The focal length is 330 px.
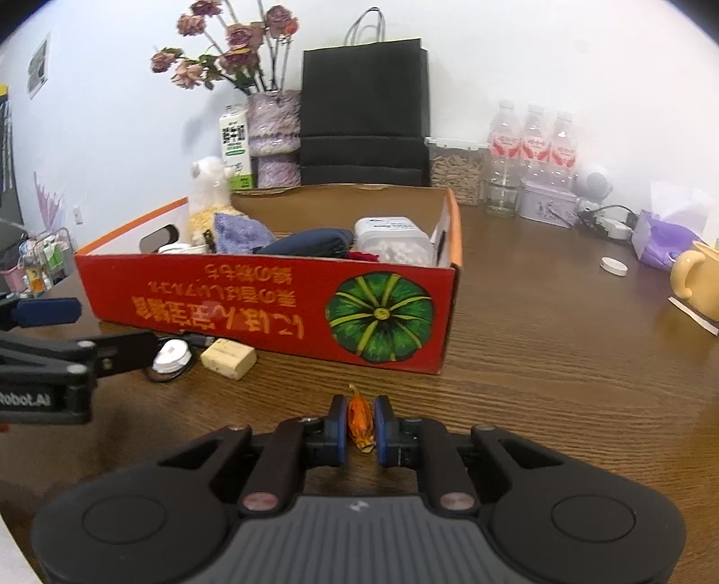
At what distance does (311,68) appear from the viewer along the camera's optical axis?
1.712ft

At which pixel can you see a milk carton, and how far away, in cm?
[236, 148], 67.2 cm

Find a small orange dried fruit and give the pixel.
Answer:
(359, 420)

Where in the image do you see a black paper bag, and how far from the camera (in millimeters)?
(364,112), 543 millimeters

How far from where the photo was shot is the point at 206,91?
69.8cm

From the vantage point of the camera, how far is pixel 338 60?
0.50 meters

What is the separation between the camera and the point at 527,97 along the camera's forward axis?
0.50 m

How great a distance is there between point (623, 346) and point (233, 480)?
0.950 ft

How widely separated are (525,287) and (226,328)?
10.60 inches

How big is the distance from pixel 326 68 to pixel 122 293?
0.57 metres

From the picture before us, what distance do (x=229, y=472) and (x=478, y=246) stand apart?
1.273 ft

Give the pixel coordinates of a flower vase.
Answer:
(272, 139)

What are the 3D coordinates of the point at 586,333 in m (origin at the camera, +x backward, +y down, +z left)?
(-0.233, 0.008, -0.188)

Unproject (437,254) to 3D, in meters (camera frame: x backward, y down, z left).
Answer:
(-0.280, -0.060, -0.067)

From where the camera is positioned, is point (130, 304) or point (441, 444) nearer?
point (441, 444)

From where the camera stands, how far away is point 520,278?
31.6 centimetres

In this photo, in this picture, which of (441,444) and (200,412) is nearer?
(441,444)

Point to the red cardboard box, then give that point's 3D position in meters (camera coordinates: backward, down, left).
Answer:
(269, 306), at (-0.195, -0.011, 0.054)

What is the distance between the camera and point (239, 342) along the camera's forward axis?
8.69 inches

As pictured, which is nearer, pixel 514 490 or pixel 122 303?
pixel 514 490

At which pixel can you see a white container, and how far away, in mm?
(391, 237), 278 mm

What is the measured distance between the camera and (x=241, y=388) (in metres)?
0.19

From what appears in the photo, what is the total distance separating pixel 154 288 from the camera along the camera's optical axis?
0.21 metres
